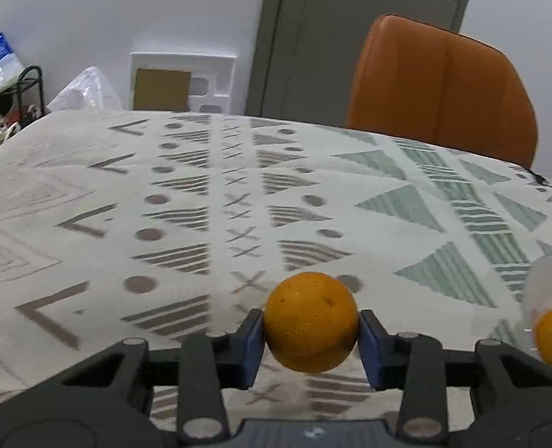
the surface at <298, 286> distance to camera (centimetres): 13.2
the surface at <13, 184>-to-surface at <199, 29> depth gap (centimetres): 110.7
depth reading for the surface at <333, 295> (centimetres): 13.0
farther target (the surface at <251, 272>, the surface at <388, 223>): surface at <388, 223>
